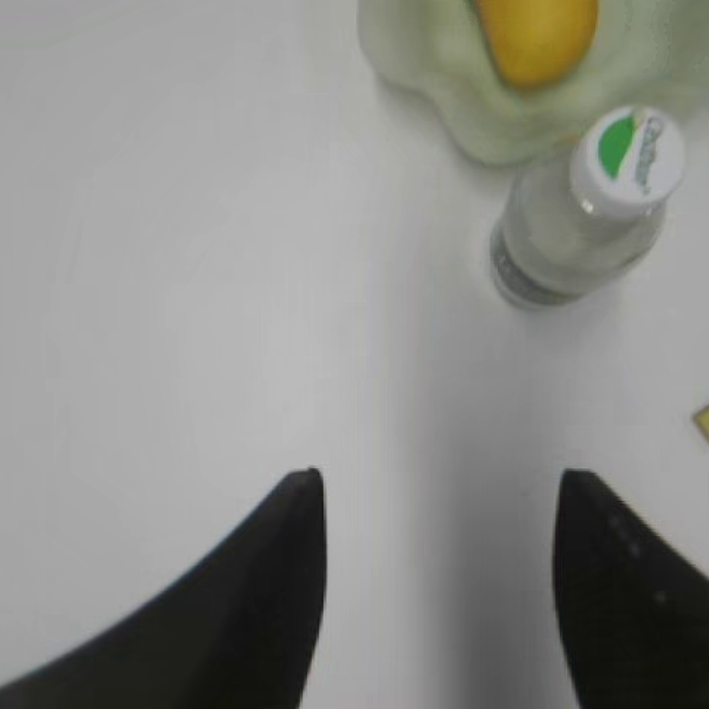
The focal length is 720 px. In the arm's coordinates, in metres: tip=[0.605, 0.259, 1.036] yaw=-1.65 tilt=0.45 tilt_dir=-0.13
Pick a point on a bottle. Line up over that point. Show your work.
Bottle: pixel (585, 207)
Spot straight below the gripper: (417, 429)
Offset right in the image: about 0.053 m
Offset up in the image: about 0.080 m
Image right, in the arm's axes = (cos(yaw), sin(yaw)) = (cos(-1.65), sin(-1.65)) = (-0.079, -0.997)
Image up, in the arm's axes = (-sin(yaw), cos(yaw)) = (0.997, -0.079)
Move = offset right * image right + offset up * image up = 0.053 * (-0.079, -0.997) + 0.080 * (0.997, -0.079) = (0.076, -0.059) m
Target = tip + move = (0.605, 0.259) + (0.076, -0.059) = (0.681, 0.200) m
Length of the move = sqrt(0.076^2 + (-0.059)^2) = 0.096 m
Lined up already (within 0.02 m)? 0.096 >= 0.02, so no
